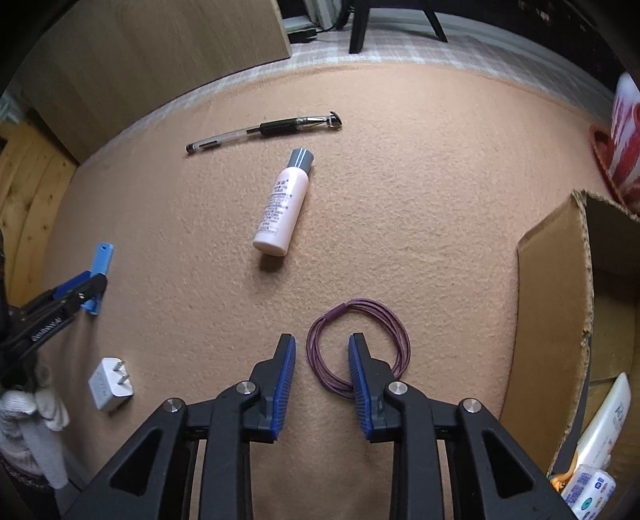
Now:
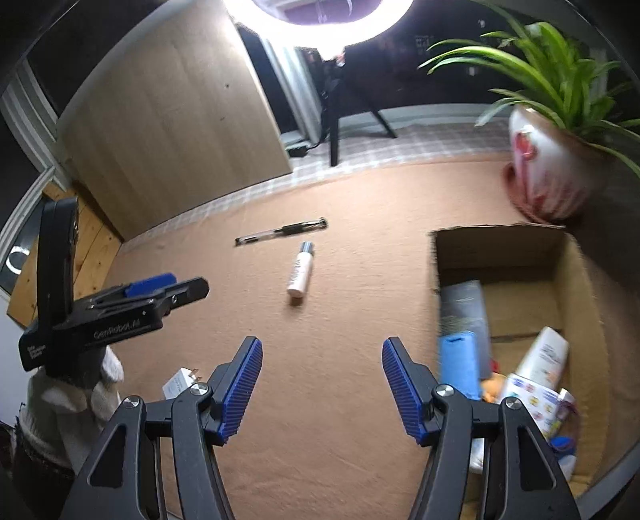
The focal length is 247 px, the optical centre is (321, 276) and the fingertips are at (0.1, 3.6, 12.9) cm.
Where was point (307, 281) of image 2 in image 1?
[295, 225]
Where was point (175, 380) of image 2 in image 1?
[98, 375]
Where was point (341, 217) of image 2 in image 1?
[366, 117]
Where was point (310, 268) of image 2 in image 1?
[303, 199]
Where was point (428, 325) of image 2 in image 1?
[508, 350]
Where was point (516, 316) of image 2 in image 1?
[608, 348]
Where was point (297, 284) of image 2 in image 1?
[276, 231]
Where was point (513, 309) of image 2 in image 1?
[607, 339]
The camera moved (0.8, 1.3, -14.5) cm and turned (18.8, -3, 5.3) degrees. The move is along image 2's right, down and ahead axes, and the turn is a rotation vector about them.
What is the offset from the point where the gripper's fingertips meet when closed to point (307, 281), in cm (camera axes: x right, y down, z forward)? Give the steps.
Same point in image 1: (295, 225)
Lens distortion: small
Without the rotation = (295, 225) rotated by (-18.8, 3, -5.3) degrees = (308, 309)
Shift in y = 309 - 281 = 28 px
Pixels from centre = 309 - 276 = 33 px
Depth = (focal length × move down - pixels from centre × move ahead) / shift = (247 × 1.3 - 33 × (-14.5)) / 28 = (321.1 - (-478.5)) / 28 = 799.6 / 28 = 28.6 cm
Right of the camera = (x - centre x) × depth / focal length = (307 - 321) × 28.6 / 247 = -1.6 cm
Down from the camera = (y - centre y) × depth / focal length = (281 - 276) × 28.6 / 247 = 0.6 cm
Offset = (right, down, depth) - fingertips = (-1.6, 0.6, 28.6) - (0.1, 3.6, 12.9) = (-1.7, -3.0, 15.7) cm
Is that point where the fingertips would close? no
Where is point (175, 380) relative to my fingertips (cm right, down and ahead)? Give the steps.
Same point in image 1: (98, 375)
Lens distortion: too large to triangulate
Depth ≈ 25.1 cm
Right of the camera ≈ -18.4 cm
Down from the camera ≈ 13.1 cm
Offset = (right, down, depth) - fingertips = (-18.4, 13.1, 25.1) - (0.1, 3.6, 12.9) = (-18.5, 9.5, 12.2) cm
Is that point where the fingertips would close? no
